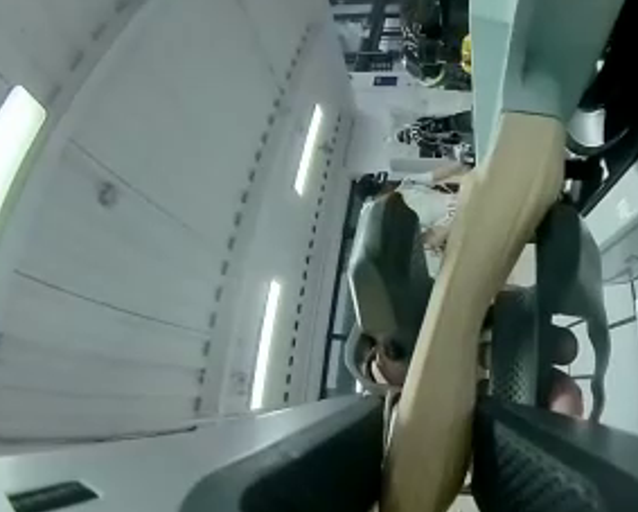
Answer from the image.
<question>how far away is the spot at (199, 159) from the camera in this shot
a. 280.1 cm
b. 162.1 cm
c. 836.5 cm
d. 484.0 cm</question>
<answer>a</answer>
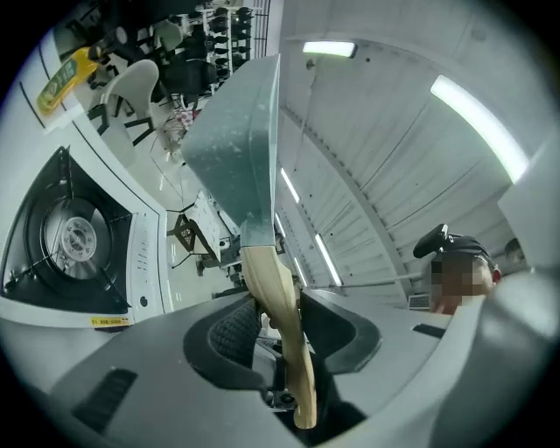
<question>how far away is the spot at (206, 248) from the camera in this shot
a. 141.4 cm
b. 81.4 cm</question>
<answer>a</answer>
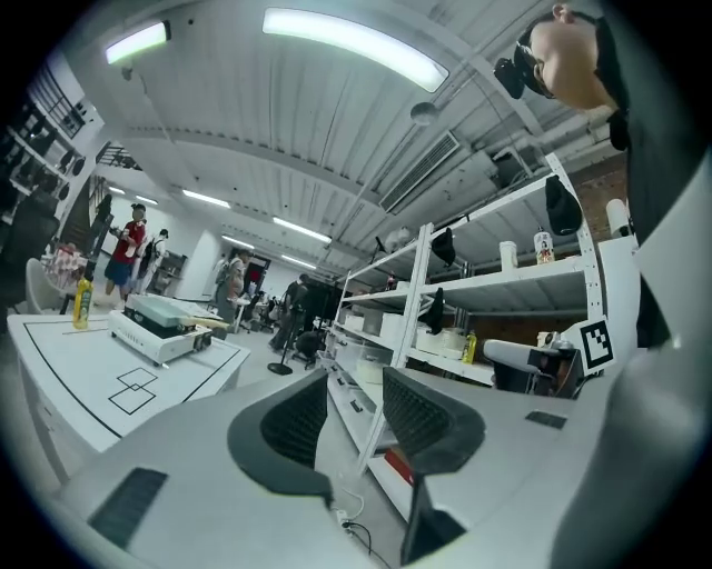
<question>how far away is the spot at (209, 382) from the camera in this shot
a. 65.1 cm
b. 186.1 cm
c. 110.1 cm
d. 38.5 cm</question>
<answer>d</answer>
